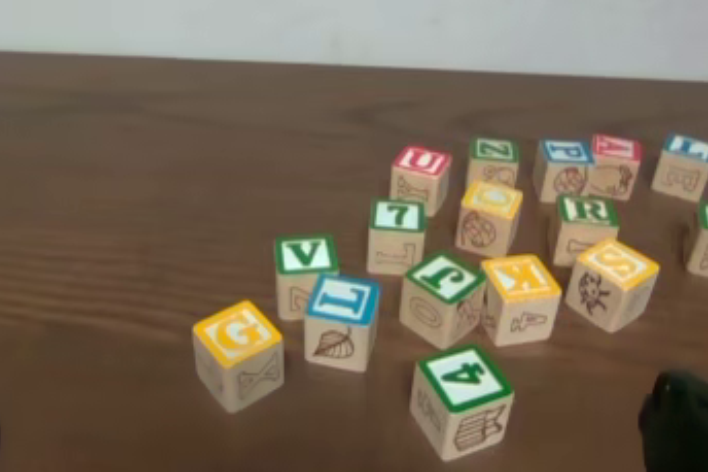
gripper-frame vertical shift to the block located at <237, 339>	down 4.7 in
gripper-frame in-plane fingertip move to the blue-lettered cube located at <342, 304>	right 0.5 in, then down 4.6 in
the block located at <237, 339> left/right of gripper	left
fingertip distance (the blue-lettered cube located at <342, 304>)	8.4 in
